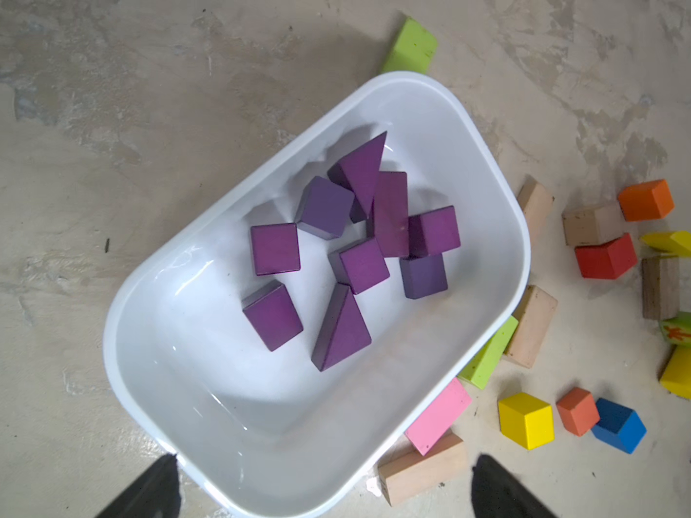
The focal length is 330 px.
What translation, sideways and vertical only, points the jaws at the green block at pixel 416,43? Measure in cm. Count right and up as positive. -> (+6.5, +12.7)
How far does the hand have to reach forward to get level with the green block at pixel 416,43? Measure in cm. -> 22.1
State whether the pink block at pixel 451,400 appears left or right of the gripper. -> right
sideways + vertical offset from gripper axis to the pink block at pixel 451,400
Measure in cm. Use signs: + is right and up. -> (+10.1, -11.1)
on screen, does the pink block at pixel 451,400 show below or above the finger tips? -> above
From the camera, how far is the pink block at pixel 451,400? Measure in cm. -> 26.5
